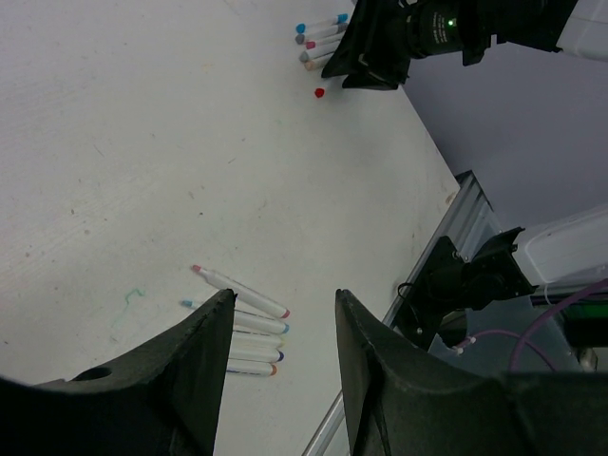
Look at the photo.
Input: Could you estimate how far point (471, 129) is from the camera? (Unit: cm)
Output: 68.2
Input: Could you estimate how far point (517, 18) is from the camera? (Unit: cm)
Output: 32.6
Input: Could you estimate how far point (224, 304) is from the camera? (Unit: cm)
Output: 12.5
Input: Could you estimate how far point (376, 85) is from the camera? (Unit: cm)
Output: 47.7
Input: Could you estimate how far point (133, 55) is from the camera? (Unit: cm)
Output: 35.2
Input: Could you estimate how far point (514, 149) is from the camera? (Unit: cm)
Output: 66.0
